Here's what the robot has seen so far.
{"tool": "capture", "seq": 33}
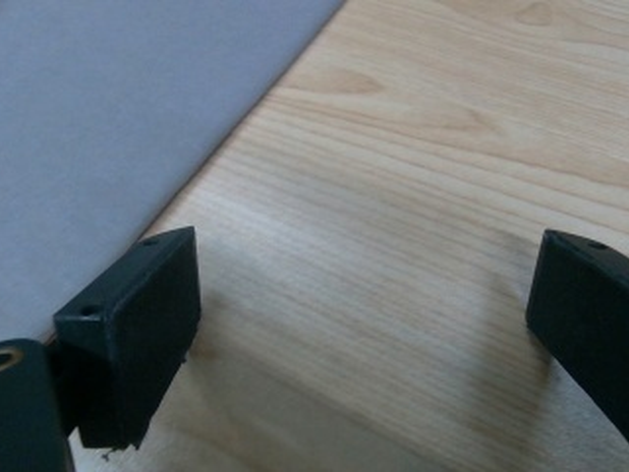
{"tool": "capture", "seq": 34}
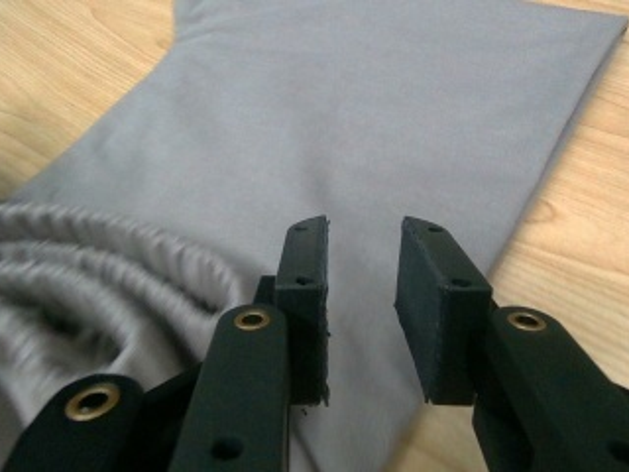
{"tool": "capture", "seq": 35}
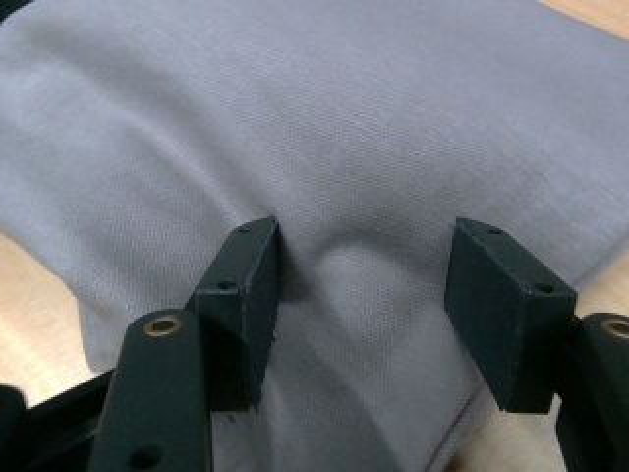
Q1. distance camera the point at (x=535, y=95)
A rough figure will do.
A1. Approximately 0.12 m

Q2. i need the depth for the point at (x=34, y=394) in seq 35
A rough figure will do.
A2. Approximately 0.11 m

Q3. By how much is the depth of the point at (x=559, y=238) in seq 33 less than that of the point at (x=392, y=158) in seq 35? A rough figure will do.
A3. 0.02 m

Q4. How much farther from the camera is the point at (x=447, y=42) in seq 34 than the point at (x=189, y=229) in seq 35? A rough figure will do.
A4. 0.13 m

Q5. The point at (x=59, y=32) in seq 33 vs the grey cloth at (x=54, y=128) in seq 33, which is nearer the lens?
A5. The grey cloth at (x=54, y=128) in seq 33

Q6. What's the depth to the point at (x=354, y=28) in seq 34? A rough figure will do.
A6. Approximately 0.25 m

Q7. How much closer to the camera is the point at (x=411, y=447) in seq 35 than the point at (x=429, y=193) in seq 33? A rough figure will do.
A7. 0.04 m

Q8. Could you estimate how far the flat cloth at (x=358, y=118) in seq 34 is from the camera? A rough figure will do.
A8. Approximately 0.21 m

